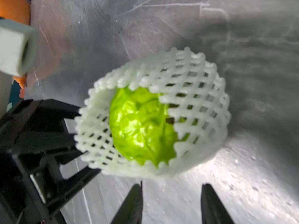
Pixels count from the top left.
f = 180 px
<question>Relative to my fingertips, how far to the side is the custard apple at [139, 126]? Report lengths in centimeters.</question>
<answer>left by 1.5 cm</answer>
<question>Is the gripper going to be short of the custard apple at [139, 126] even after moving 5 cm in the direction it points? (Y/N)</question>
<answer>N</answer>
